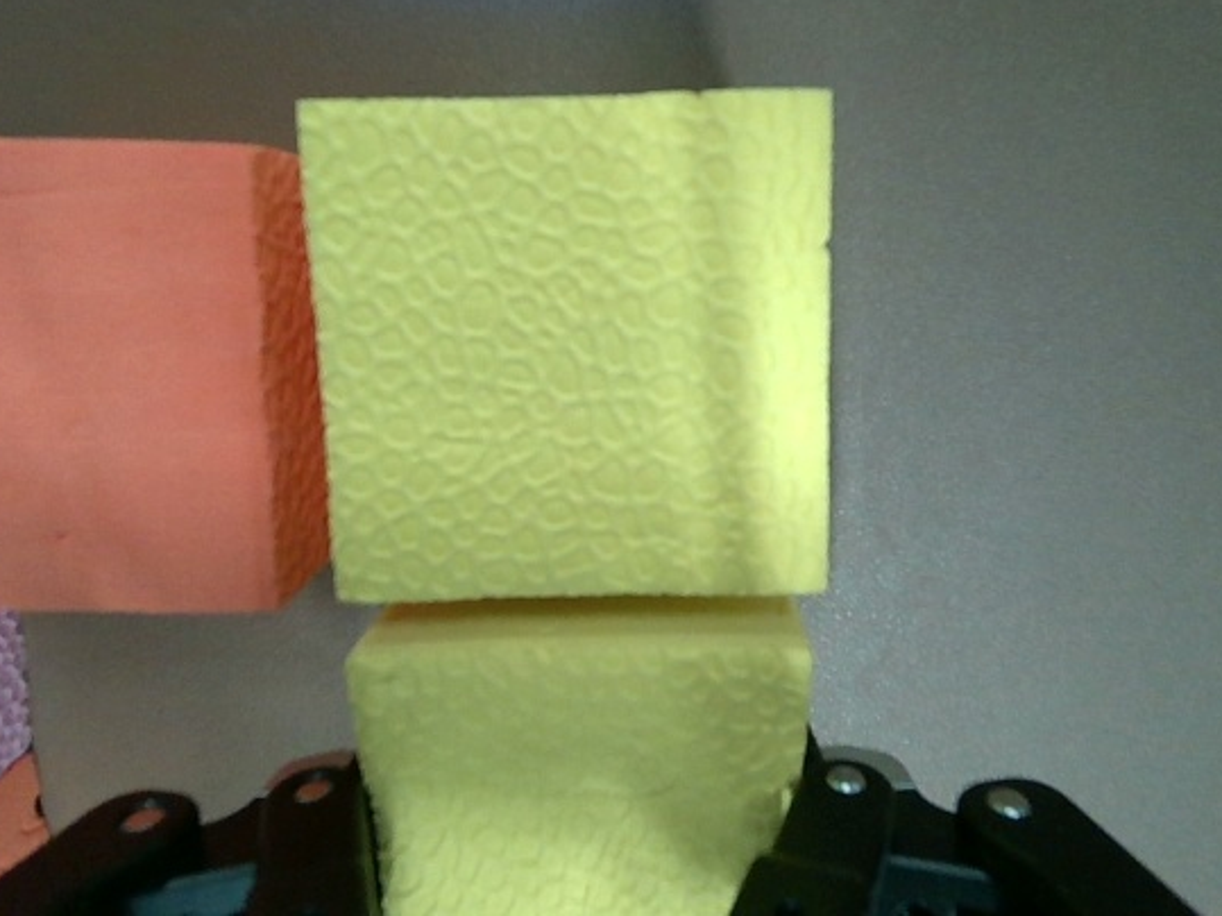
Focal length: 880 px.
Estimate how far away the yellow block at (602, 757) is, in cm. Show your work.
True span ≈ 5.5 cm
Edges: (361, 757), (801, 757)
Span in pixels = 801 - 361 = 440 px
Distance = focal length · true span / span in pixels = 880 · 5.5 / 440 = 11.0 cm
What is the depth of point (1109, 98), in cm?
16.0
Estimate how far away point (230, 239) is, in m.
0.10
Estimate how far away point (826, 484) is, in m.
0.10
